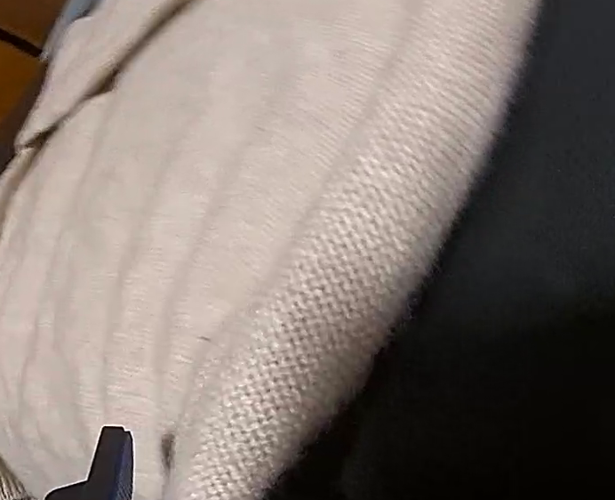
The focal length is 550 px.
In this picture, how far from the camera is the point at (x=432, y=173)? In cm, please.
10.6 cm
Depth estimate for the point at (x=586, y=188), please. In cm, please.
11.0 cm
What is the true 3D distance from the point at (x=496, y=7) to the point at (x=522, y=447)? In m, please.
0.098 m
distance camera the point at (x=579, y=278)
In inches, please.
4.1 in
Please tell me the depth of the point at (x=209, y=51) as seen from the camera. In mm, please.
229 mm
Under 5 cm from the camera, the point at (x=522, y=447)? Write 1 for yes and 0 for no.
0
